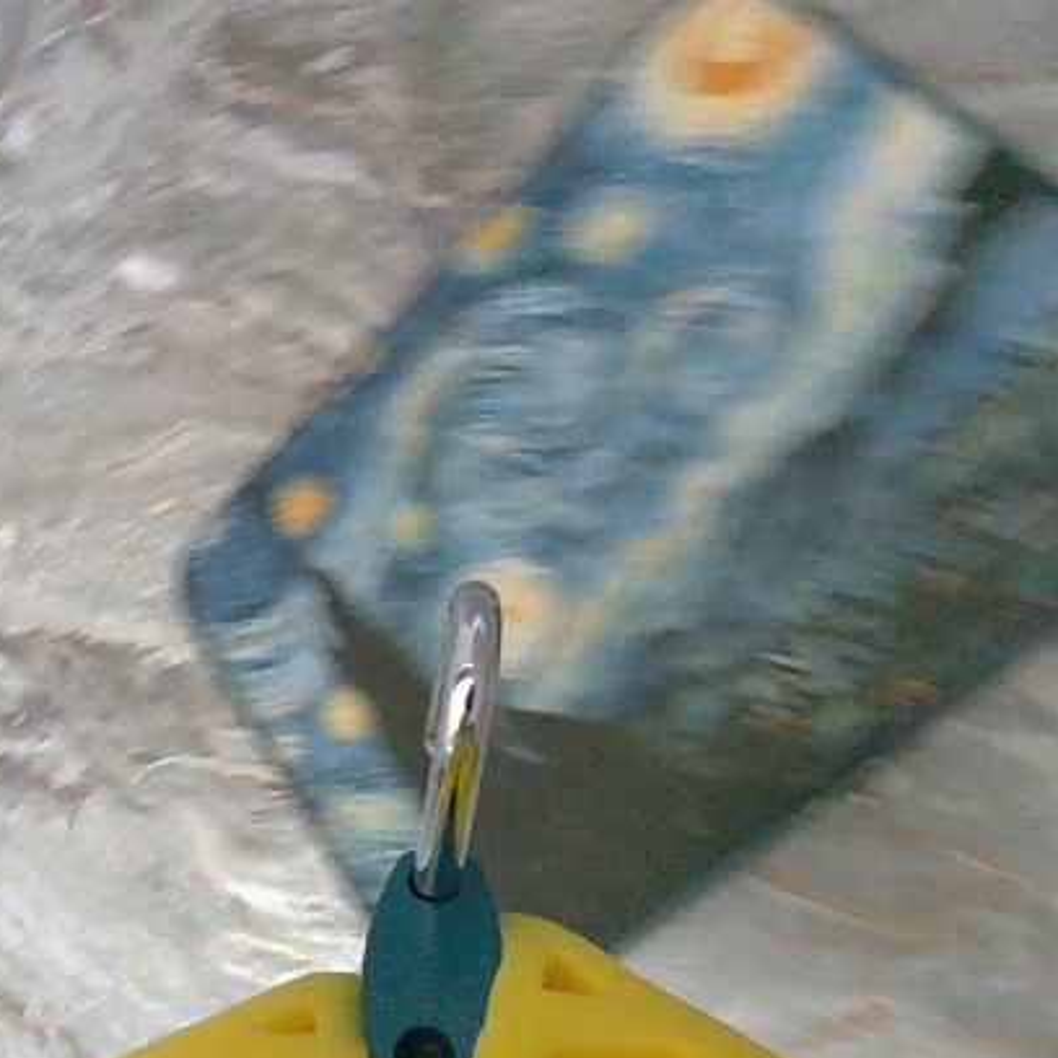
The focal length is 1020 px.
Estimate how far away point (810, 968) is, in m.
0.227
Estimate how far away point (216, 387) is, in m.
0.343
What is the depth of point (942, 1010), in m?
0.213
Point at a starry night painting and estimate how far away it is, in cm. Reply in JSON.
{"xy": [792, 403], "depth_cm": 17.2}
